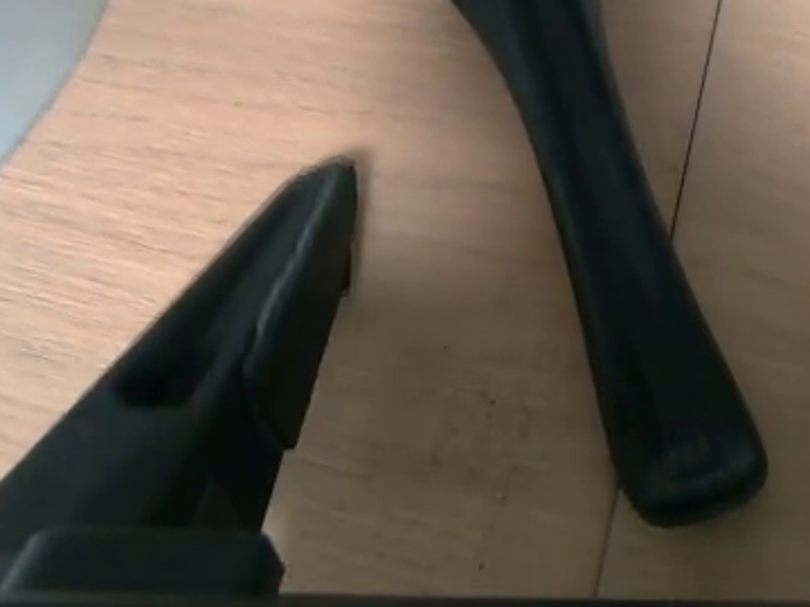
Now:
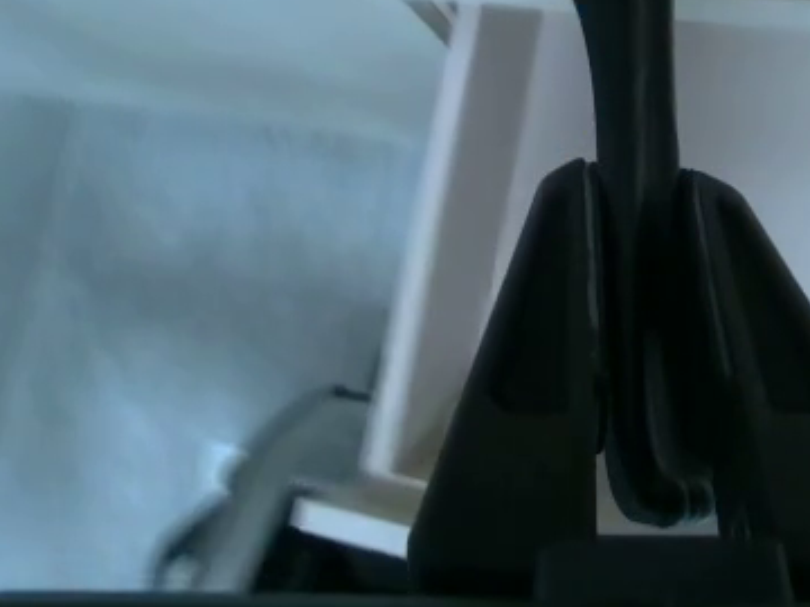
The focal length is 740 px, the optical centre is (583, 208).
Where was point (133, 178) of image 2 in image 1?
out of view
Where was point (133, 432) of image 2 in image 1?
out of view
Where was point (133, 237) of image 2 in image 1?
out of view
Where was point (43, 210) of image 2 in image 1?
out of view
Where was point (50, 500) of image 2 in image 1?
out of view
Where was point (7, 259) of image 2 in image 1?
out of view
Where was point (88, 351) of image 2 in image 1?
out of view
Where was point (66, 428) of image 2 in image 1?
out of view
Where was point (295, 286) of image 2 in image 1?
out of view
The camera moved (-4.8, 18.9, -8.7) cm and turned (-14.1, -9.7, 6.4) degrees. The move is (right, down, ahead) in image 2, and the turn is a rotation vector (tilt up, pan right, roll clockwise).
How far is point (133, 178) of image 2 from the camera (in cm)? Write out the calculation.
Same point in image 1: out of view, so can't triangulate
Estimated depth ≈ 117.5 cm
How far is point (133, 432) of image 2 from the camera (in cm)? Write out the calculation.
Same point in image 1: out of view, so can't triangulate
Estimated depth ≈ 114.1 cm
